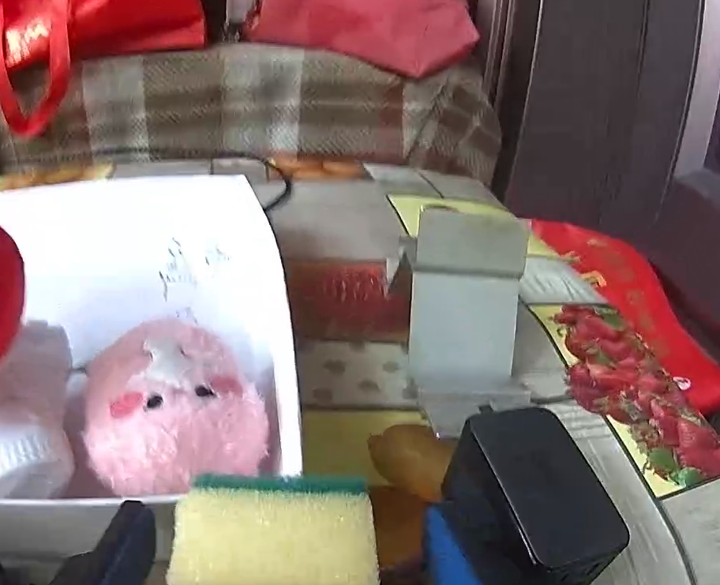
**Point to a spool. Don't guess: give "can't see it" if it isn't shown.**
can't see it

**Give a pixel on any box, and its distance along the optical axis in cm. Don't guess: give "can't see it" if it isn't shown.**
43,510, 9.5 cm

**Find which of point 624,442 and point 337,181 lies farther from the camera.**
point 337,181

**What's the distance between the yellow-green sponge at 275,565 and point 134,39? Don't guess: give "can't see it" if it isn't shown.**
around 62.7 cm

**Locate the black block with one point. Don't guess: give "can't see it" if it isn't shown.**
532,494

